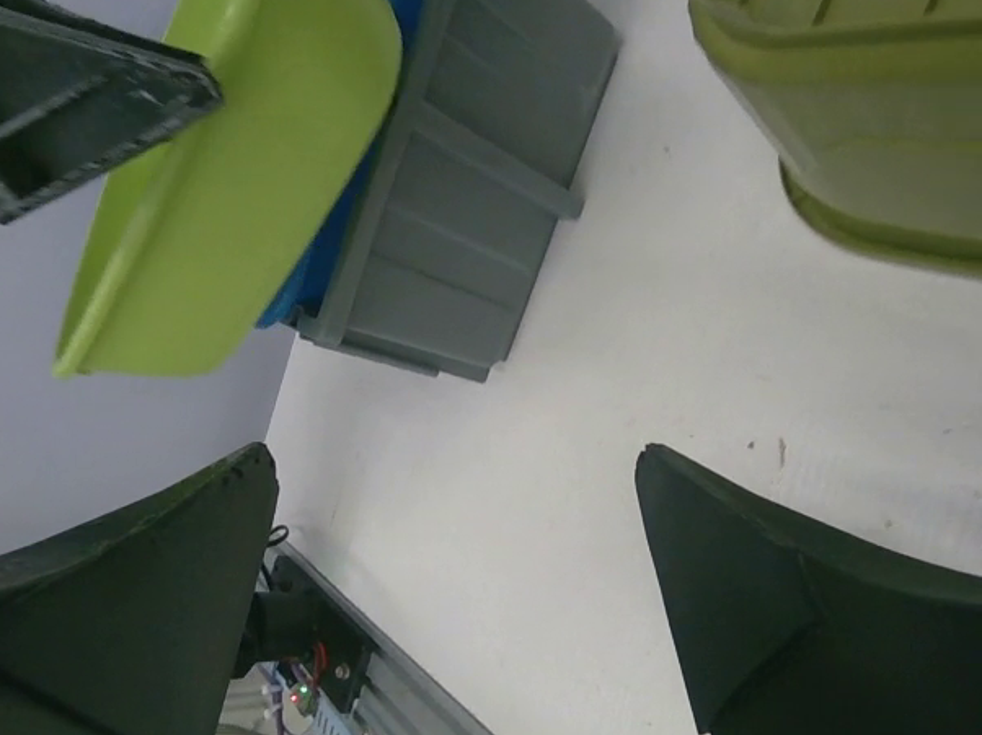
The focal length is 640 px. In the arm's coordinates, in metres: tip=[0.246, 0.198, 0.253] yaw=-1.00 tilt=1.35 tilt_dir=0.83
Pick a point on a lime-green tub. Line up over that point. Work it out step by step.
Lime-green tub: at (204, 222)
Spot straight below the gripper: (835, 535)
Offset right in the image: about -0.142 m
Offset up in the image: about 0.125 m
Image right, in the arm's axes = (cos(yaw), sin(yaw)) = (cos(-1.00), sin(-1.00)) = (0.540, -0.841)
Image up, in the arm's axes = (-sin(yaw), cos(yaw)) = (0.841, 0.540)
Move = offset right * image right + offset up * image up = -0.142 * (0.540, -0.841) + 0.125 * (0.841, 0.540) = (0.028, 0.187) m
New position = tip + move = (0.246, 0.198) + (0.028, 0.187) = (0.274, 0.385) m
Length of the move = sqrt(0.028^2 + 0.187^2) = 0.189 m
Lined up before moving (within 0.02 m)? 0.189 >= 0.02, so no
